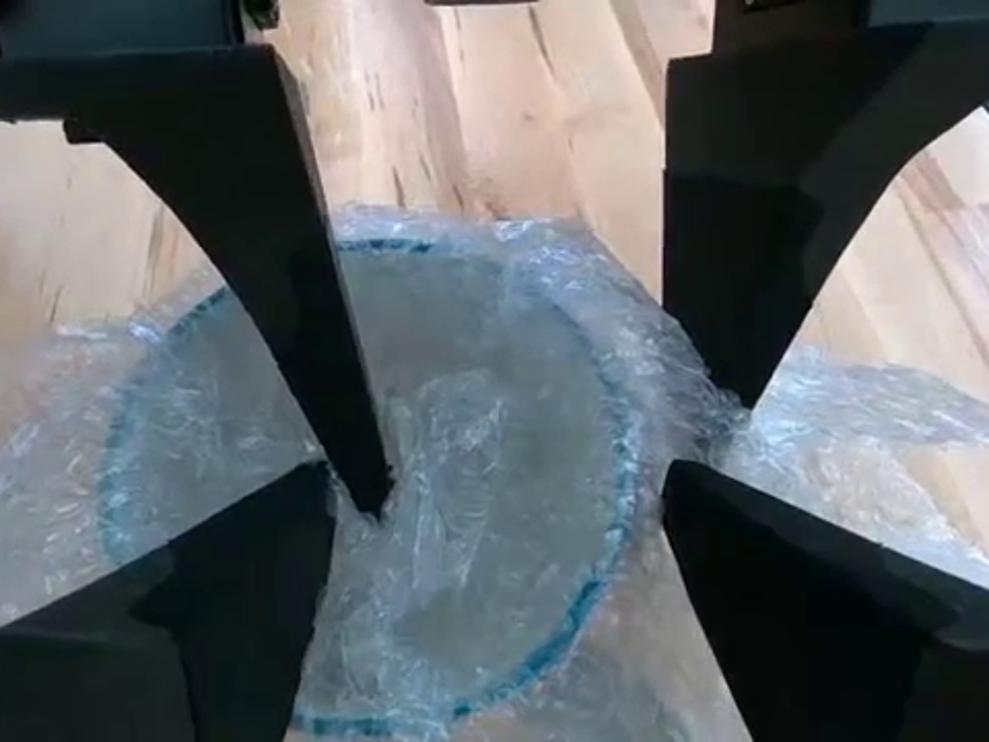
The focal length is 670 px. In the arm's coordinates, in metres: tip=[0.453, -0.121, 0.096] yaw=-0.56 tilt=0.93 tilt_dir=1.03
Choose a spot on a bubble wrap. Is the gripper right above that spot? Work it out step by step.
Bubble wrap: at (514, 631)
Where the gripper would land: (508, 515)
Offset right in the image ≈ 0.000 m
Offset up in the image ≈ -0.019 m
Image right, in the arm's axes = (cos(yaw), sin(yaw)) = (cos(-0.56), sin(-0.56)) = (0.847, -0.531)
Image up, in the arm's axes = (-sin(yaw), cos(yaw)) = (0.531, 0.847)
Move = offset right × image right + offset up × image up = 0.000 × (0.847, -0.531) + (-0.019) × (0.531, 0.847) = (-0.010, -0.016) m
Goal = tip + move = (0.453, -0.121) + (-0.010, -0.016) = (0.443, -0.137) m
Length of the move = √((-0.010)² + (-0.016)²) = 0.019 m
Lined up (within 0.02 m)? 0.019 < 0.02, so yes
